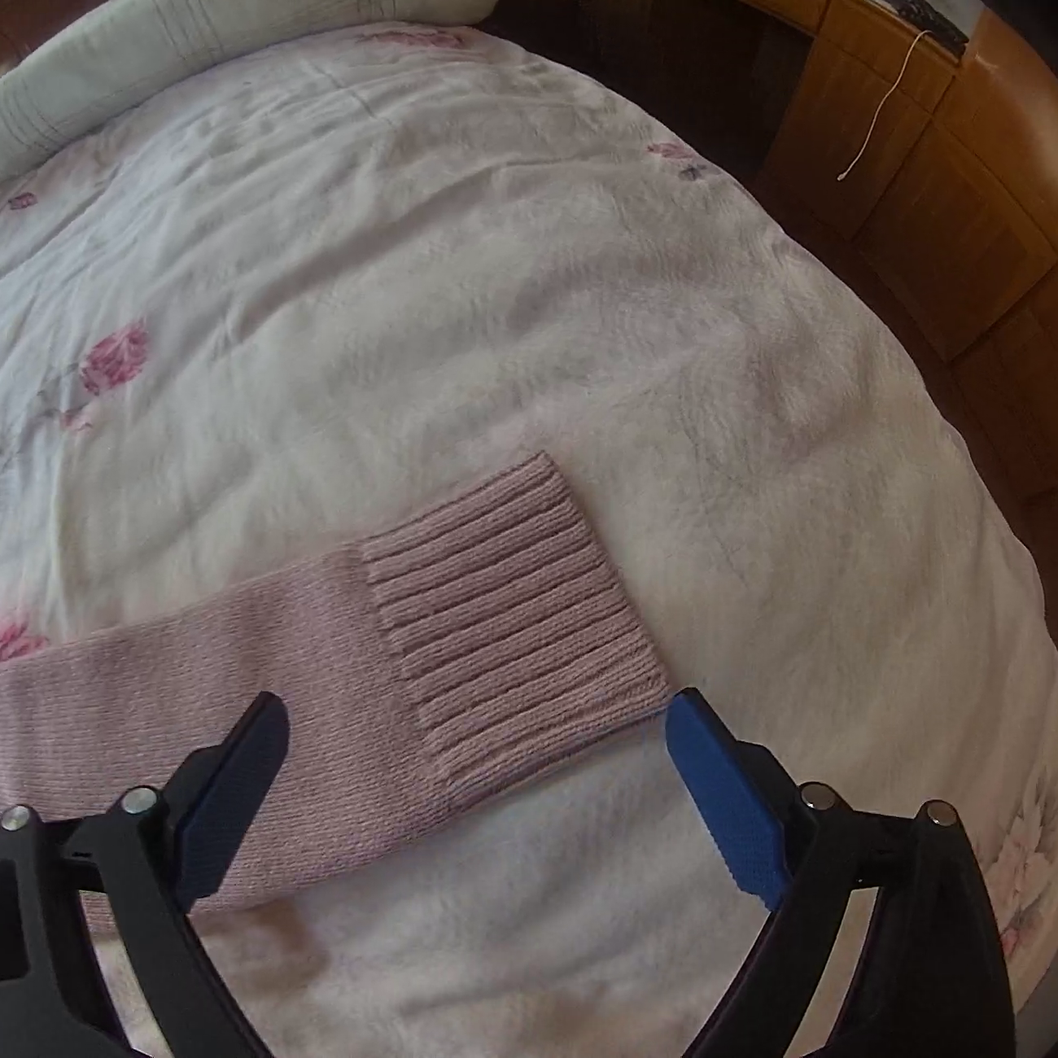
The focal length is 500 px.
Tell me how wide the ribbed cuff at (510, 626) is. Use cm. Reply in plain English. Something like 7.1 cm.
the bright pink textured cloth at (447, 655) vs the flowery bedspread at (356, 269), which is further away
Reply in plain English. Farther: the flowery bedspread
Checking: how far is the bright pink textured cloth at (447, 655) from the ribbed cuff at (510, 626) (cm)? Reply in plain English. Roughly 2.0 cm in a straight line.
